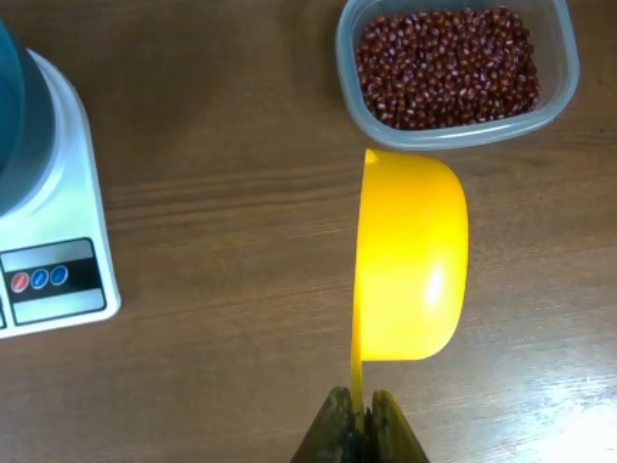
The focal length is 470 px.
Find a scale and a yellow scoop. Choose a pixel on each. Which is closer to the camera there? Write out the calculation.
Scale: at (35, 254), depth ≈ 34.0 cm
Yellow scoop: at (414, 227), depth ≈ 10.8 cm
Comparison: 10.8 < 34.0
Closer: yellow scoop
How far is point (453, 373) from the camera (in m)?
0.38
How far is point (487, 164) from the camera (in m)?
0.39
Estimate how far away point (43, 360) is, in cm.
35.6
